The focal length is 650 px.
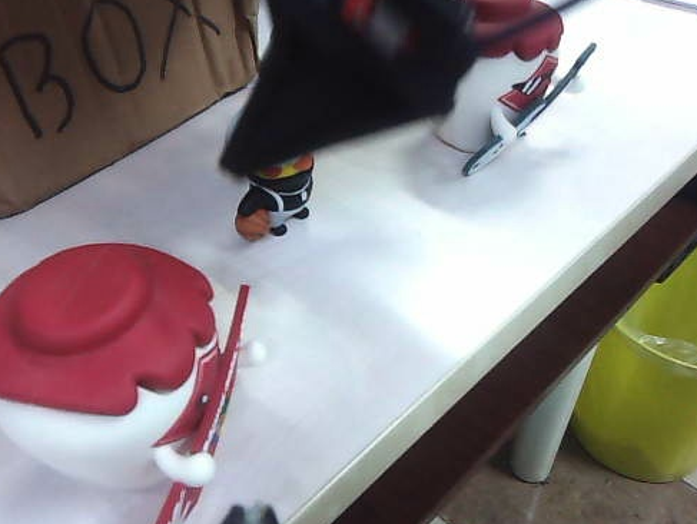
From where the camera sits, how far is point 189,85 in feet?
1.184

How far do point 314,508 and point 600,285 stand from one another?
18.3 centimetres

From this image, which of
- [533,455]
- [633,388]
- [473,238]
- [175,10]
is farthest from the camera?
[533,455]

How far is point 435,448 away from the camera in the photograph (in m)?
0.242

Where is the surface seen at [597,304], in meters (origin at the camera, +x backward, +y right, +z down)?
(-0.306, 0.115, 0.020)

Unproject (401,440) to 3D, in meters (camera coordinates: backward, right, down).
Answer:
(-0.223, 0.018, 0.061)

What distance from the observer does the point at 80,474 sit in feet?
0.583

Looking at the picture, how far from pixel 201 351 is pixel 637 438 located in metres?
0.853

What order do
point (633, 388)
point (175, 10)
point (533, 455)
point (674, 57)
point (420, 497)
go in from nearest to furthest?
point (420, 497) → point (175, 10) → point (674, 57) → point (633, 388) → point (533, 455)

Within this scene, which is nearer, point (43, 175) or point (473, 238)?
point (473, 238)

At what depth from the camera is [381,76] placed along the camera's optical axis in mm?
178

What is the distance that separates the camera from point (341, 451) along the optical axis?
212 millimetres

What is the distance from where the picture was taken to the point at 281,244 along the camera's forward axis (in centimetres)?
28.9

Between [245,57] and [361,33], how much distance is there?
0.820 feet

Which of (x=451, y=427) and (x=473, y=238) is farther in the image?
(x=473, y=238)

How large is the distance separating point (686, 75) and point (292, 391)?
30.4 centimetres

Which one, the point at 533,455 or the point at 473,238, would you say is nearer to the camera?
the point at 473,238

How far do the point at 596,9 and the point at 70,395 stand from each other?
434 mm

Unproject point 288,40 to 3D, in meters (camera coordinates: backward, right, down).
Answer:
(-0.182, -0.017, -0.062)

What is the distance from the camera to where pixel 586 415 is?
3.090 ft

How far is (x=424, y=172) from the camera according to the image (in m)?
0.325

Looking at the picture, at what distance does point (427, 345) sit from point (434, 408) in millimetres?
24

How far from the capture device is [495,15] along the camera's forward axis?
0.289m
